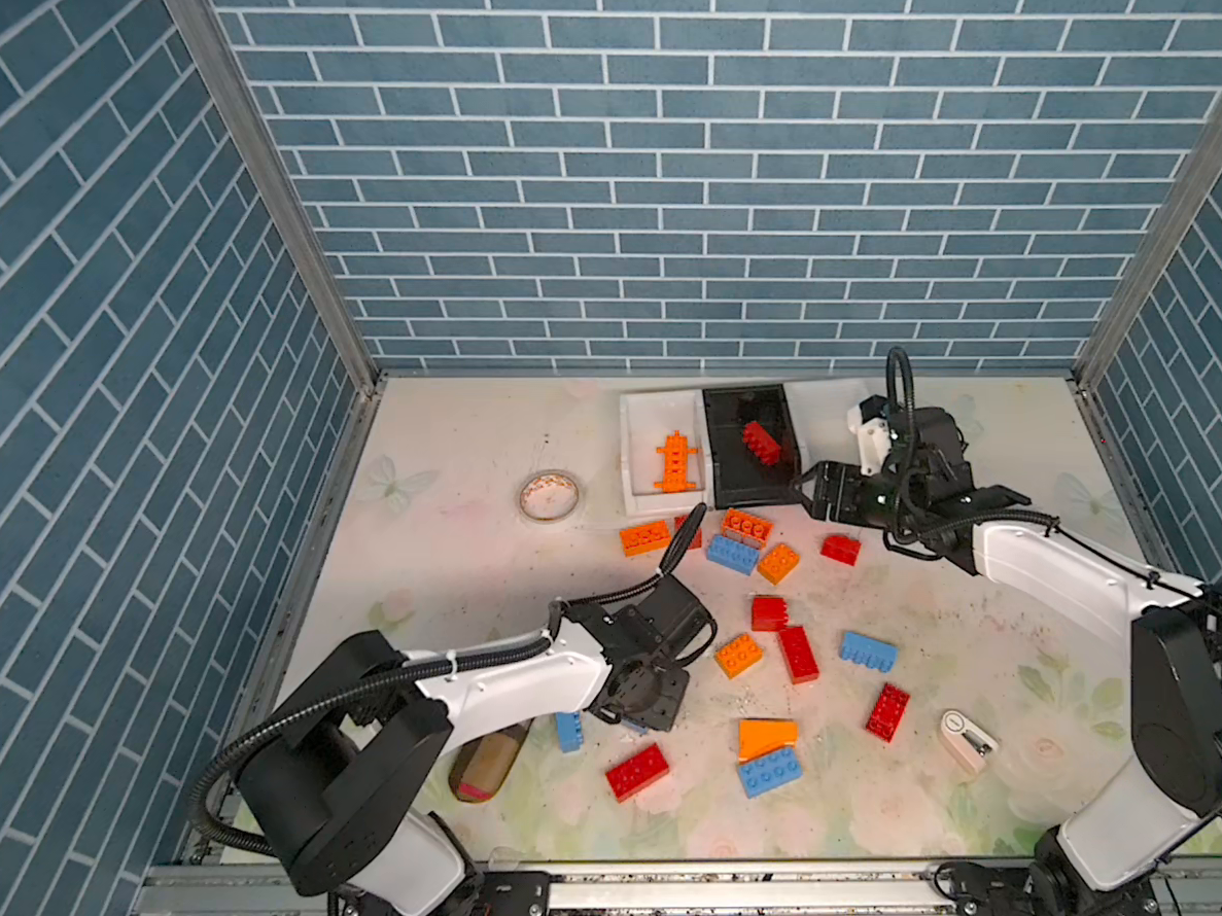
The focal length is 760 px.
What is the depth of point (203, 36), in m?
0.84
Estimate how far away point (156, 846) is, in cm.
79.1
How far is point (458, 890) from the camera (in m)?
0.64
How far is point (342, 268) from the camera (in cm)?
111.6
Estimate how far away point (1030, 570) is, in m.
0.60
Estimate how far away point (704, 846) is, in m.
0.80
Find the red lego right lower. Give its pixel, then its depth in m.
(884, 718), 0.866 m
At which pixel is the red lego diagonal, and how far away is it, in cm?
(758, 443), 111.7 cm
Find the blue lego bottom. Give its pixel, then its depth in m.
(765, 773), 0.828 m
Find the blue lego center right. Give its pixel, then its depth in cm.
(865, 650), 91.0 cm
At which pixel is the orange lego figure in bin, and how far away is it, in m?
(676, 450), 1.117 m
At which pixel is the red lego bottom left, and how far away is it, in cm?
(630, 775), 83.4 cm
